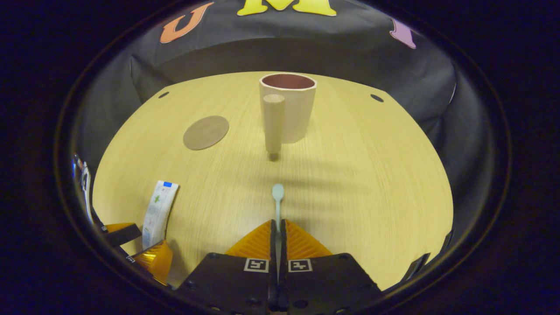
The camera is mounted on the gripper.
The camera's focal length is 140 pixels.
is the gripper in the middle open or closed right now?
it looks closed, with its fingers pinched together.
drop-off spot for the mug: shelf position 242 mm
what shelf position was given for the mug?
242 mm
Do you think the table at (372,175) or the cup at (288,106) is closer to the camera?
cup
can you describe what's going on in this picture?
a gripper is holding a pale green toothbrush over a light wooden table. there's a pale pinkish mug and a flat round brown disc on the table, plus a white tube off to the left. colorful letters hang on dark fabric in the background.
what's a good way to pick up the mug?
grasp it by the handle
